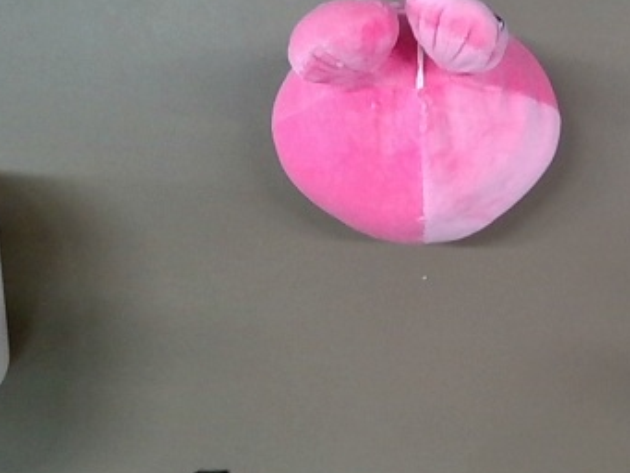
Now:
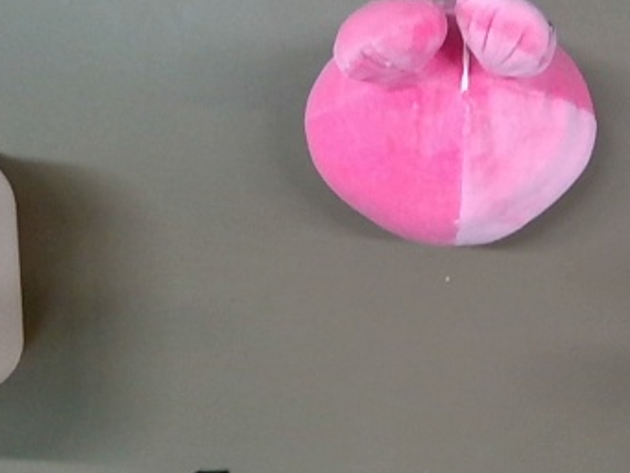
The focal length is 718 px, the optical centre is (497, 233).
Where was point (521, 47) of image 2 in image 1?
[470, 42]
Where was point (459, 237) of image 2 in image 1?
[426, 234]
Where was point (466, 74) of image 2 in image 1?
[421, 72]
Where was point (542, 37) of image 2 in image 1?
[490, 33]
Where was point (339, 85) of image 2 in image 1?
[301, 89]
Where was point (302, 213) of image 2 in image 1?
[278, 218]
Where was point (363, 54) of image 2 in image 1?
[314, 56]
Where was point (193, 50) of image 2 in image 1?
[163, 62]
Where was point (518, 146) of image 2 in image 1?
[477, 142]
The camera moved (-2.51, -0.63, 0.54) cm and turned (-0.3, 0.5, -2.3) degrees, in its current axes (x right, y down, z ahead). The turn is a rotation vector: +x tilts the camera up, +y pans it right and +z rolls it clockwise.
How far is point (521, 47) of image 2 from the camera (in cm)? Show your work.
Match in image 1: (470, 42)
Lens distortion: small
Corrected for the turn = (470, 42) rotated by (0.3, -0.5, 2.3) degrees = (471, 37)
Disparity in x = 471 − 521 = -50 px
Pixels from centre = 471 − 497 = -26 px
Depth = (focal length × move right − pixels from centre × move ahead) / disparity = (718 × (-2.51) − (-26) × 0.54) / (-50) = (-1802.18 − (-14.04)) / (-50) = -1788.14 / (-50) = 35.8 cm
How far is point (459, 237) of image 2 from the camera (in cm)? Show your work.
Match in image 1: (426, 234)
Lens distortion: small
Corrected for the turn = (426, 234) rotated by (0.3, -0.5, 2.3) degrees = (420, 227)
Disparity in x = 420 − 459 = -39 px
Pixels from centre = 420 − 497 = -77 px
Depth = (focal length × move right − pixels from centre × move ahead) / disparity = (718 × (-2.51) − (-77) × 0.54) / (-39) = (-1802.18 − (-41.58)) / (-39) = -1760.6 / (-39) = 45.1 cm
